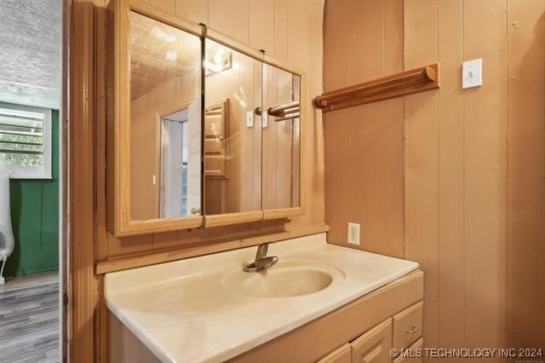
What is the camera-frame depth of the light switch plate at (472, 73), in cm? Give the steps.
Opposite edges: (471, 59), (471, 88)
True size across the line of sight ≈ 10.8 cm
Size in the image = 88 − 59 = 29 px
Focal length ≈ 290 px
Depth = focal length × true size / size in the image = 290 × 10.8 / 29 = 108.0 cm
